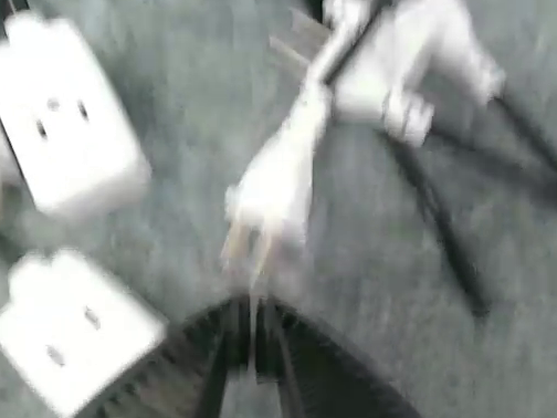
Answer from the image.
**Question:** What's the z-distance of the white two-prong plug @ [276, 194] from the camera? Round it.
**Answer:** around 5 in

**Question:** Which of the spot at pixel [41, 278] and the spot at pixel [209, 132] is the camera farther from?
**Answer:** the spot at pixel [209, 132]

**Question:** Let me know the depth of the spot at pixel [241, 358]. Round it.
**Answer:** around 4 in

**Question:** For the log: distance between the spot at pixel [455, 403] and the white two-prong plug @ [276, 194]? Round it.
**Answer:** around 3 in

